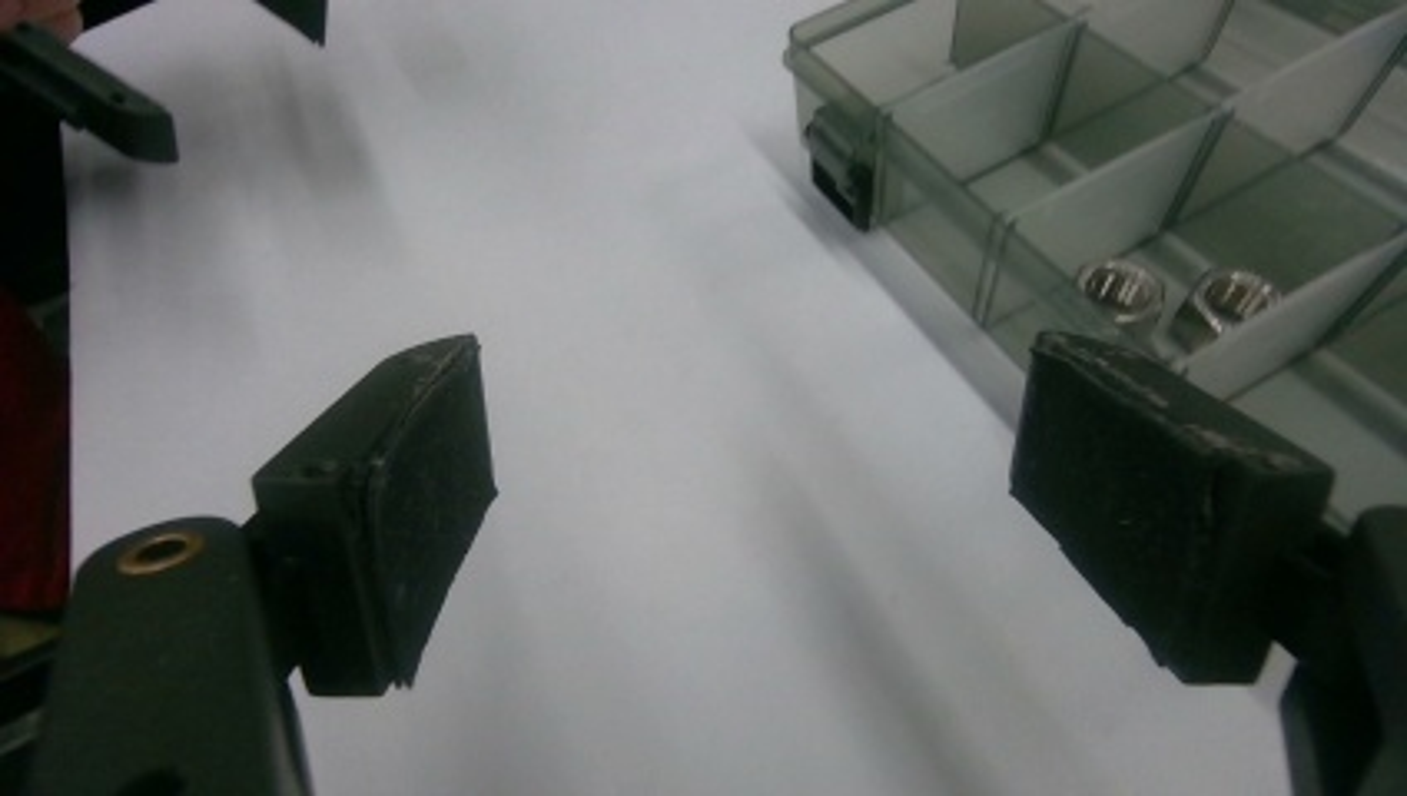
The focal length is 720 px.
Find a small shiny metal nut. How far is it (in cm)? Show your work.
Pixel: (1232, 293)
Endpoints: (1168, 331), (1260, 278)
Size in pixels = √((1260 - 1168)² + (331 - 278)²) = 106 px
Real size ≈ 2.6 cm
Distance = focal length · real size / size in pixels = 720 · 2.6 / 106 = 17.7 cm
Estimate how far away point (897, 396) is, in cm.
19.1
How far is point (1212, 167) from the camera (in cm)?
18.1
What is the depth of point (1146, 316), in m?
0.186
